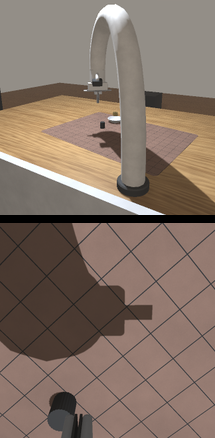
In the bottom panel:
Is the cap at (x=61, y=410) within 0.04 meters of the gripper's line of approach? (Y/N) N
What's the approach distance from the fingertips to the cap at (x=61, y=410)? 113 millimeters
